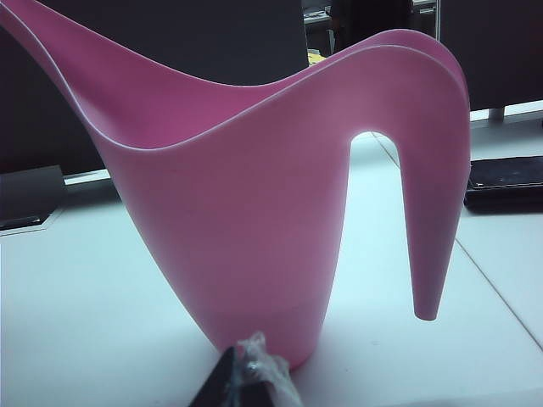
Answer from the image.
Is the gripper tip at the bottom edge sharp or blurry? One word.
Blurry
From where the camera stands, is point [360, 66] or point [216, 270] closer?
point [360, 66]
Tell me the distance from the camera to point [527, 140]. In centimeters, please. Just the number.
56.7
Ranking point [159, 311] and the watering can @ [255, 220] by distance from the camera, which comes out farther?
point [159, 311]
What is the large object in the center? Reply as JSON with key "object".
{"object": "pink watering can"}
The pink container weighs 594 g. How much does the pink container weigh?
It weighs 594 g.
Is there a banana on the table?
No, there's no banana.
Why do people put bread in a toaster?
They do it to make the bread warm, brown and crisp.
